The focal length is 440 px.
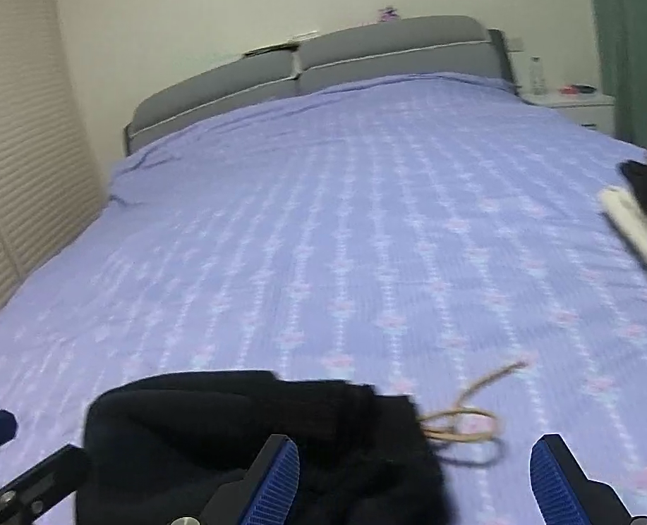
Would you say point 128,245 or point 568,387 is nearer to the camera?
point 568,387

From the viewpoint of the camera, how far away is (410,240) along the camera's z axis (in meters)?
0.55

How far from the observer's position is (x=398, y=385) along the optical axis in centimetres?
33.0

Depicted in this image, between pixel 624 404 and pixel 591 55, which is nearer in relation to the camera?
pixel 624 404

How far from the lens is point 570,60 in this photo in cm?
200.4

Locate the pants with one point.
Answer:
[240, 459]

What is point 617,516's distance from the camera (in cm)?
6.0

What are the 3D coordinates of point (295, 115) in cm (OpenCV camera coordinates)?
(-12.8, -57.7, 165.3)

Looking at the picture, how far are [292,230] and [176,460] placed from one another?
46.6 cm

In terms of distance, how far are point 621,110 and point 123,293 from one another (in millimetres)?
2285

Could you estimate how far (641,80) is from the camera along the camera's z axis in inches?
59.83

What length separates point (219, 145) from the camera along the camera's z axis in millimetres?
1601

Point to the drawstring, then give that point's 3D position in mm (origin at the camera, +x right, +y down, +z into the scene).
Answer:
(466, 425), at (98, 114, 277)

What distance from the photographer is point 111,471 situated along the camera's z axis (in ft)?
0.77

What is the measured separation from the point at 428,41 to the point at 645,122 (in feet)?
3.63

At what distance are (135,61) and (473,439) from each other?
104.40 inches

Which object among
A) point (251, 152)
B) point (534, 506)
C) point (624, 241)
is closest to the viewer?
point (534, 506)

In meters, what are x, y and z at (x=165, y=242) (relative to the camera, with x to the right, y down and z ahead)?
(-0.315, -0.046, 0.826)

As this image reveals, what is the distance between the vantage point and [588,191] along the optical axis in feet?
1.89
